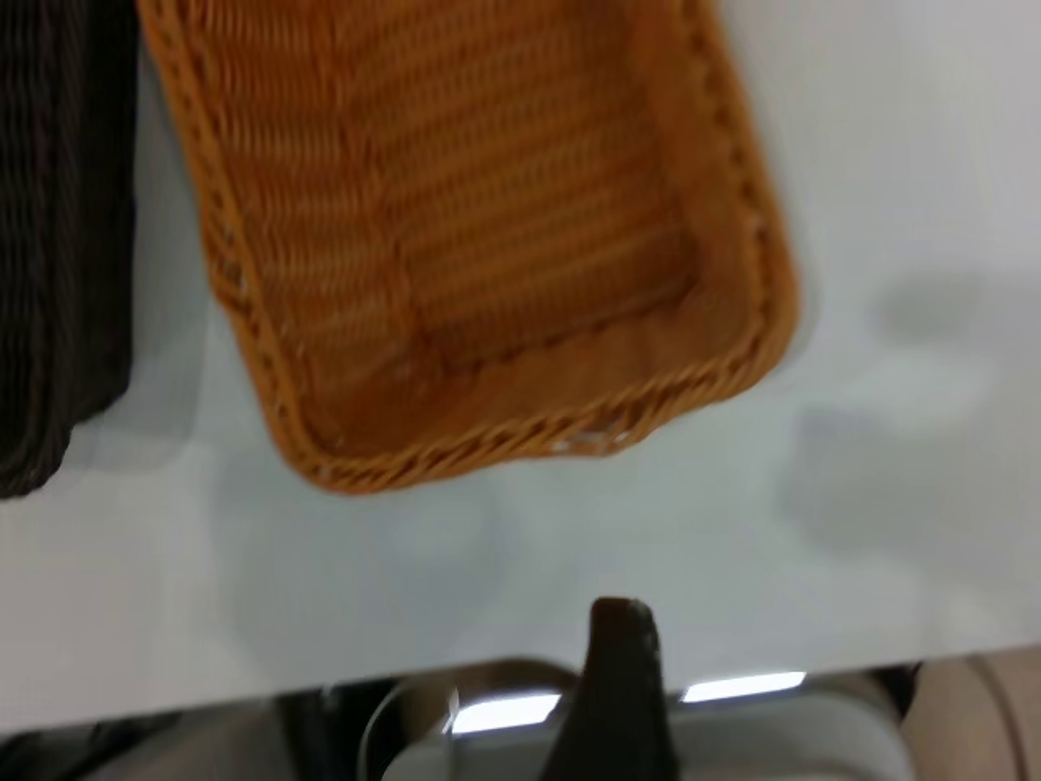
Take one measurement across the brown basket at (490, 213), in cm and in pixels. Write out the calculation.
Real size ≈ 20.2 cm
Opposite edges: (207, 254), (763, 164)
Apparent size = √((763 − 207)² + (254 − 164)²) = 563 px
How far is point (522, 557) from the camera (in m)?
0.446
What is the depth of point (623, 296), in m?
0.420
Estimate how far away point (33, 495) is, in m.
0.530
